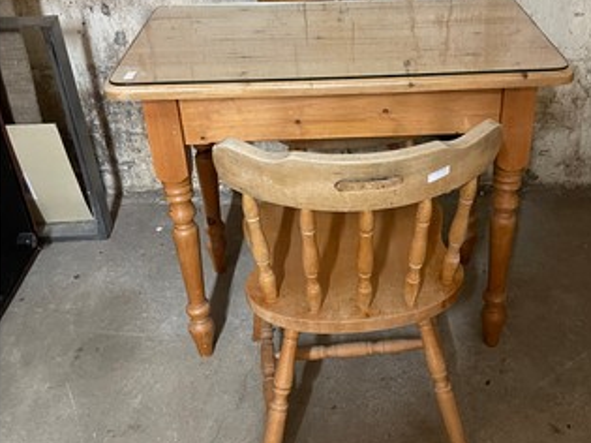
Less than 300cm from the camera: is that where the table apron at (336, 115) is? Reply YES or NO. YES.
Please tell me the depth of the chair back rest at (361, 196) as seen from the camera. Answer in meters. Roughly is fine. About 1.21m.
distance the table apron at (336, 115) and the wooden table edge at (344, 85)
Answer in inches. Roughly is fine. About 3in.
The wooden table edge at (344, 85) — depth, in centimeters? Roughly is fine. About 146cm.
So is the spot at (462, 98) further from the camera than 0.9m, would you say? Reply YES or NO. YES.
